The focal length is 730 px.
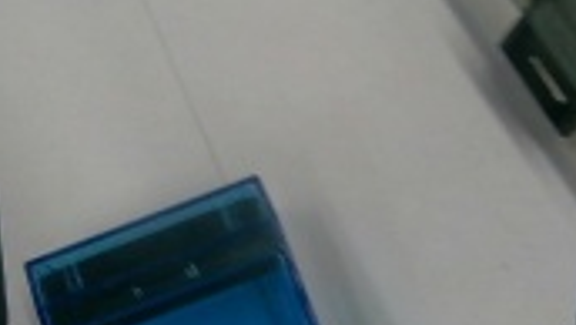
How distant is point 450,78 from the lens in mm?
184

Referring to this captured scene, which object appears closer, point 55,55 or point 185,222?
point 185,222

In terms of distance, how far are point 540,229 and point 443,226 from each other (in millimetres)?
22

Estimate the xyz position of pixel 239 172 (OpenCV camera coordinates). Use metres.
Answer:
(-0.012, 0.002, 0.174)

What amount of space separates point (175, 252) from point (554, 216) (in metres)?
0.087

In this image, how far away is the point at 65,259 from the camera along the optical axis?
140 mm

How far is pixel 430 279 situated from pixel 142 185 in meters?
0.070

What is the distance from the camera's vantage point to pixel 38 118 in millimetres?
176

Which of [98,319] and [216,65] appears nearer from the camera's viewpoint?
[98,319]

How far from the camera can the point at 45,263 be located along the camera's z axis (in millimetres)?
139

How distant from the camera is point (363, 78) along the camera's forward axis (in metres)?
0.184

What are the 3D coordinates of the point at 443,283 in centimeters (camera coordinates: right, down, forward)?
(3.4, 2.7, 16.6)

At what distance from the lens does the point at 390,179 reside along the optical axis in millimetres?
175

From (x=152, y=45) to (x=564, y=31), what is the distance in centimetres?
9.6

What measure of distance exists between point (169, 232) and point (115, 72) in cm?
5.7

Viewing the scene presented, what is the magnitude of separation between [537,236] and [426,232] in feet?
0.081

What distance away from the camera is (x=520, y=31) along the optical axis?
0.171m

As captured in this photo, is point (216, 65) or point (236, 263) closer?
point (236, 263)

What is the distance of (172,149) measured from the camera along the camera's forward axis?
175 millimetres

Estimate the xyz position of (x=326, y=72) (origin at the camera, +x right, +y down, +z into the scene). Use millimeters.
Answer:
(9, -22, 184)

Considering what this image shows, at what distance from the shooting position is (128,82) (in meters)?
0.181
